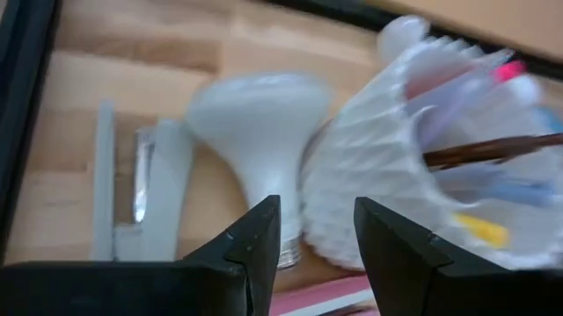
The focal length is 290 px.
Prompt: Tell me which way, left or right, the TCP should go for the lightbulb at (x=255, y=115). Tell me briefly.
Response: To center on the lightbulb at (x=255, y=115), the arm must translate left.

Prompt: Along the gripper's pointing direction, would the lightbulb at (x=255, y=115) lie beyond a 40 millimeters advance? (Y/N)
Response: Y

